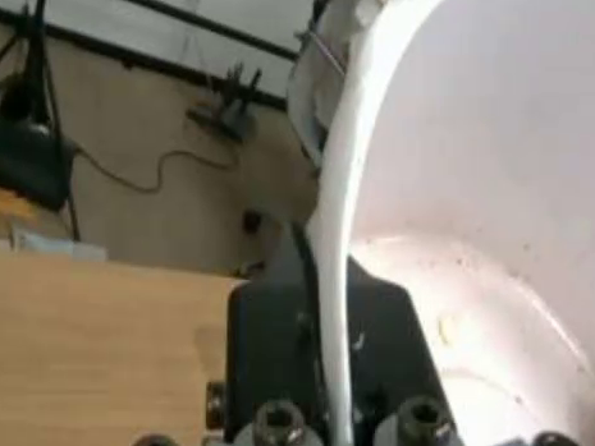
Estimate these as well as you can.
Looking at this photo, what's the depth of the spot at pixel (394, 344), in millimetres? Roughly 118 mm.
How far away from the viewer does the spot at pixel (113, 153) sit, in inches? That's 96.0 in.
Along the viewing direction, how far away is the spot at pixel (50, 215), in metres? Roughly 1.928 m.
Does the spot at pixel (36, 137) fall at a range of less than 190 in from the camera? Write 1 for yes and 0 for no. 1
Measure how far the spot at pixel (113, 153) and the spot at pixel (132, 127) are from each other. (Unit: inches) About 9.1 in.
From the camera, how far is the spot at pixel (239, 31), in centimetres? I'd say 310.8 cm.
